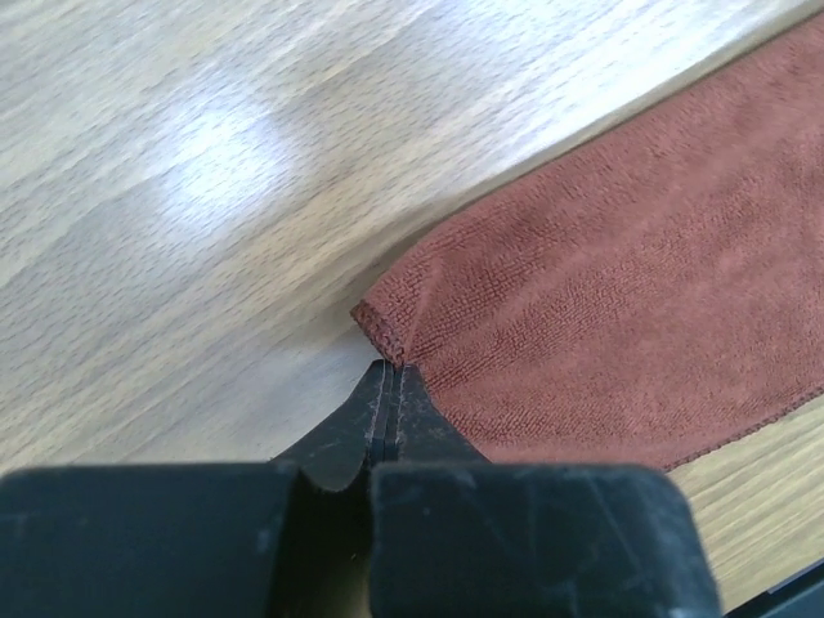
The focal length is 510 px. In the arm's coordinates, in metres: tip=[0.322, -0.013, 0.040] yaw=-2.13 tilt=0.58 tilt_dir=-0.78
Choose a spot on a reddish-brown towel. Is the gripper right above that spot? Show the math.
Reddish-brown towel: pixel (619, 308)
Spot straight below the gripper: (392, 357)
Error right in the image ≈ 0.087 m
Error up in the image ≈ 0.006 m
Image right, in the arm's axes = (cos(yaw), sin(yaw)) = (cos(-2.13), sin(-2.13)) = (-0.531, -0.848)
Image up, in the arm's axes = (-sin(yaw), cos(yaw)) = (0.848, -0.531)
Move = error right * image right + error up * image up = 0.087 * (-0.531, -0.848) + 0.006 * (0.848, -0.531) = (-0.041, -0.077) m
New position = tip + move = (0.322, -0.013) + (-0.041, -0.077) = (0.281, -0.090) m
Length of the move = sqrt((-0.041)^2 + (-0.077)^2) = 0.087 m
Lined up (within 0.02 m)? 0.087 >= 0.02, so no
